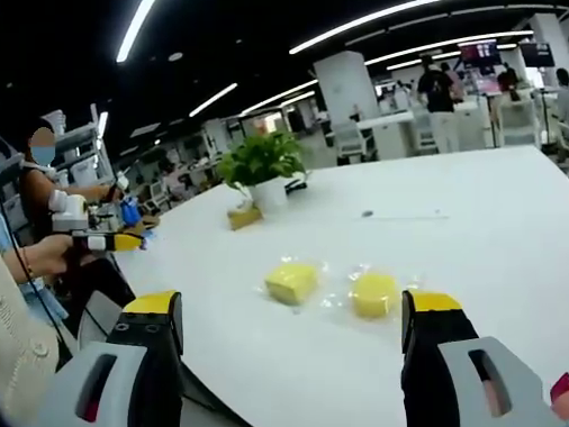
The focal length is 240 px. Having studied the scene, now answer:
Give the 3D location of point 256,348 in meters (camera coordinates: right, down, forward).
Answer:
(-0.047, 0.231, 0.355)

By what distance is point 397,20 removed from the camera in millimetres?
3421

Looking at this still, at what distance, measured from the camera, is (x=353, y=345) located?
30.2cm

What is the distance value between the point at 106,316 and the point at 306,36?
189.41 inches

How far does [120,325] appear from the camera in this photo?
0.244 ft

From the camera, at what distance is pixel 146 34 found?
2.02 metres

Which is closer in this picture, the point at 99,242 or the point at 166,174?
the point at 99,242

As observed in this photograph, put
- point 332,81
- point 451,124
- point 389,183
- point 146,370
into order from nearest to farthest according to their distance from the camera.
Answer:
point 146,370
point 389,183
point 451,124
point 332,81

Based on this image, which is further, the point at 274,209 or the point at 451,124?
the point at 451,124

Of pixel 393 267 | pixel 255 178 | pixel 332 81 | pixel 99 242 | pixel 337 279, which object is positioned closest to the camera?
pixel 99 242

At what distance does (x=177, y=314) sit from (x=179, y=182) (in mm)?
5901

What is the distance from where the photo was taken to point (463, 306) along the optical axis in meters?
0.27

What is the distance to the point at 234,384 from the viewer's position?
0.29 metres

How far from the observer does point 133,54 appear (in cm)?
228.0

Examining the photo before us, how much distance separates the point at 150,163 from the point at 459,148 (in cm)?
634.8

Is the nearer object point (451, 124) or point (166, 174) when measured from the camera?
point (451, 124)

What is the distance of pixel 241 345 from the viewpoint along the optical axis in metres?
0.37

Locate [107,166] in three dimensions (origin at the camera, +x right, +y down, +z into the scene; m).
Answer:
(-1.748, -0.407, 1.834)

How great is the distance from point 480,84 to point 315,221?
3208 mm

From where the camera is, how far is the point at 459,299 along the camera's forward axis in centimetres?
28.3

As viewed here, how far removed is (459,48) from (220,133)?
530.6cm

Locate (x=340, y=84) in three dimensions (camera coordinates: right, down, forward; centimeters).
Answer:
(137.1, -315.2, 513.4)

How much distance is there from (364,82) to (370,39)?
3.984ft
